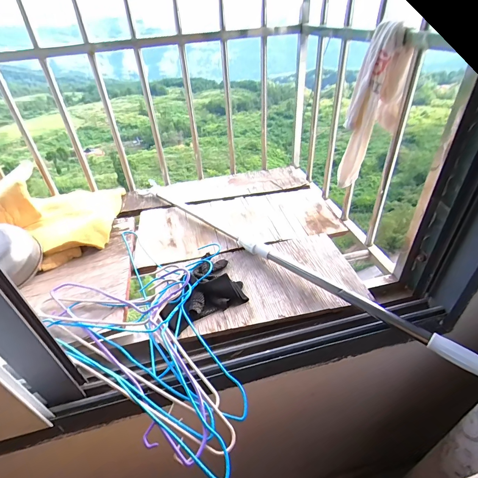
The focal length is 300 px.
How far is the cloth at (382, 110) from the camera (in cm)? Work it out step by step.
Opposite edges: (395, 21), (351, 185)
Physical size: about 32.6 cm
Size in the image = sqrt((395 - 351)^2 + (185 - 21)^2) = 170 px
Depth = focal length * physical size / size in the image = 300 * 32.6 / 170 = 57.5 cm
